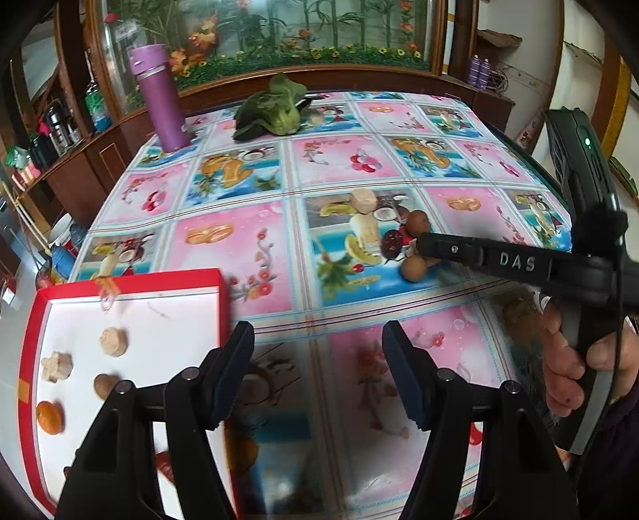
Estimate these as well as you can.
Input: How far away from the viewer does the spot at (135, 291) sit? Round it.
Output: Approximately 0.17 metres.
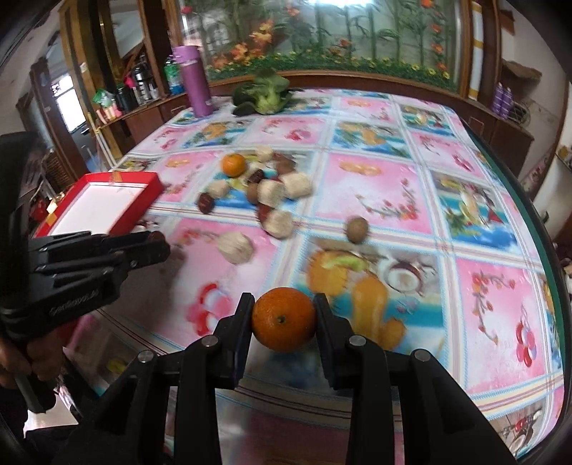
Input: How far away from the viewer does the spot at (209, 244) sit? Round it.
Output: Approximately 0.20 metres.
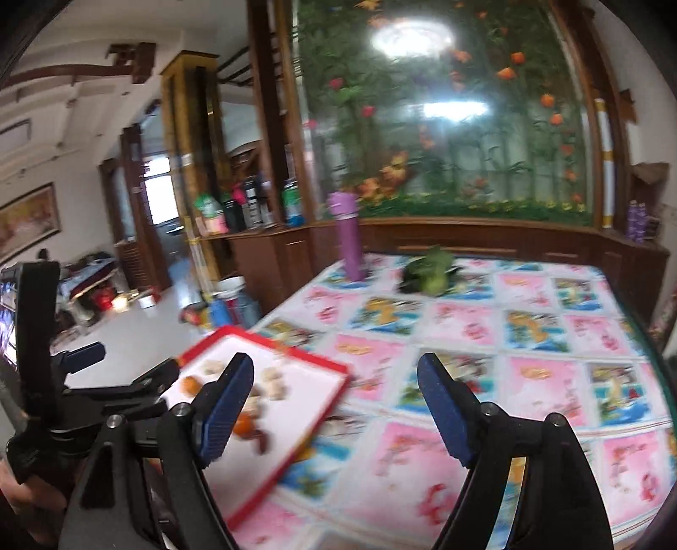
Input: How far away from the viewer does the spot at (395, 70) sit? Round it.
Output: Approximately 1.04 metres.
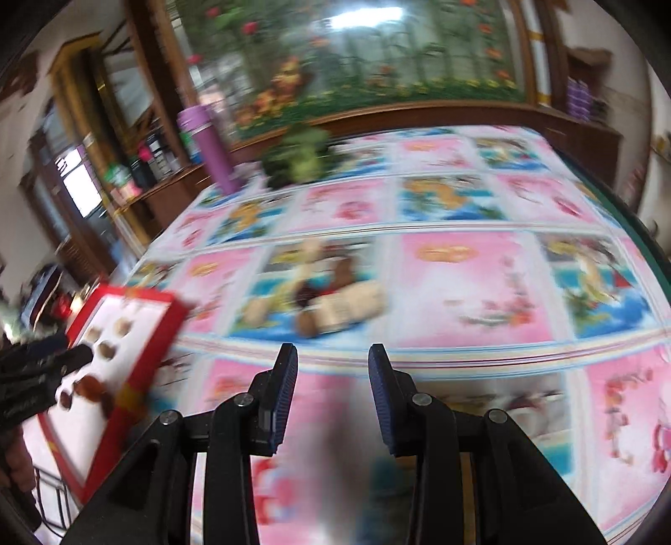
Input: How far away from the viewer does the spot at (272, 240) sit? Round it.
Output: Approximately 0.31 metres.
